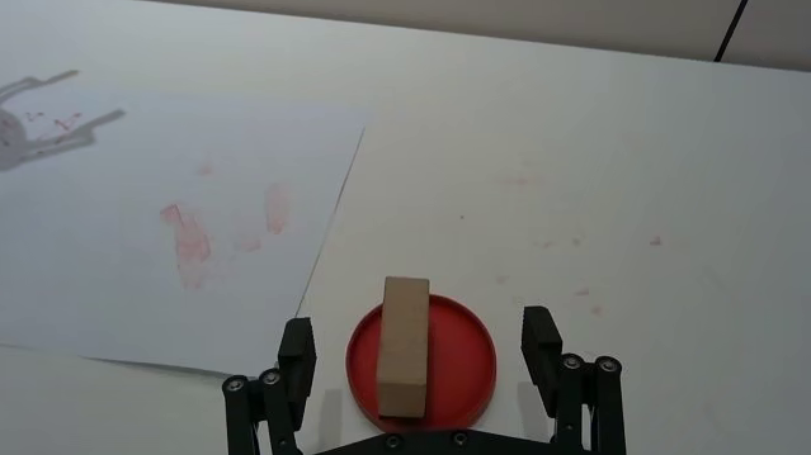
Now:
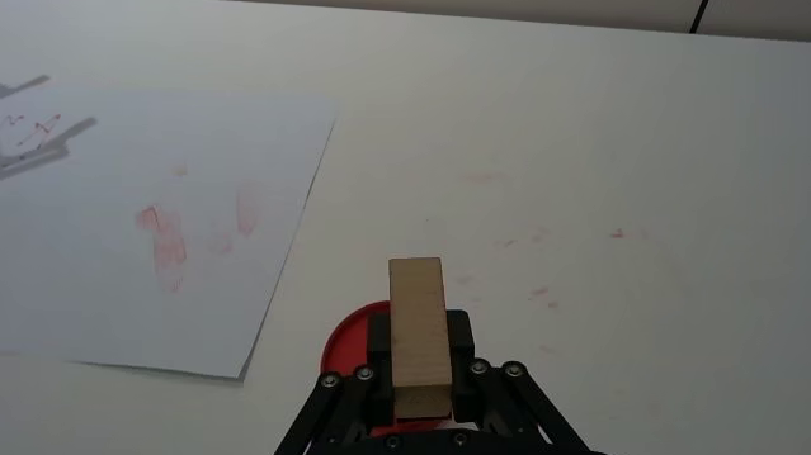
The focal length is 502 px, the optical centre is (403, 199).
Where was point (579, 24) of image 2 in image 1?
[603, 51]
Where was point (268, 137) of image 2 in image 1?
[296, 141]
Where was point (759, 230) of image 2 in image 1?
[807, 246]
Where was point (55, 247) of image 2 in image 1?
[70, 240]
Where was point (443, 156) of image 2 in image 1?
[477, 165]
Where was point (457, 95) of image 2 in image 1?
[488, 109]
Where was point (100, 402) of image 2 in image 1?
[114, 400]
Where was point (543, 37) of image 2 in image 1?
[570, 60]
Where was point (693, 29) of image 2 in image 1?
[718, 58]
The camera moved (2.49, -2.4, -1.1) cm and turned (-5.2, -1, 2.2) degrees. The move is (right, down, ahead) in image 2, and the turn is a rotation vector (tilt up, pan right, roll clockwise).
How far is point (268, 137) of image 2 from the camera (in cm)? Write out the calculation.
Match in image 1: (296, 141)
Lens distortion: small
Without the rotation = (296, 141) rotated by (5.2, 1, -2.2) degrees = (301, 99)
Disparity in y = 99 - 137 = -38 px
Pixels from centre = 99 - 199 = -100 px
Depth = (focal length * move down - pixels from centre * move ahead) / disparity = (502 * (-2.4) - (-100) * (-1.1)) / (-38) = (-1204.8 - 110) / (-38) = -1314.8 / (-38) = 34.6 cm
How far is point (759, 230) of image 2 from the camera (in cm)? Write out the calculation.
Match in image 1: (807, 246)
Lens distortion: small
Without the rotation = (807, 246) rotated by (5.2, 1, -2.2) degrees = (821, 185)
Disparity in x = 821 - 759 = 62 px
Pixels from centre = 821 - 403 = 418 px
Depth = (focal length * move right - pixels from centre * move ahead) / disparity = (502 * 2.49 - 418 * (-1.1)) / 62 = (1249.98 - (-459.8)) / 62 = 1709.78 / 62 = 27.6 cm
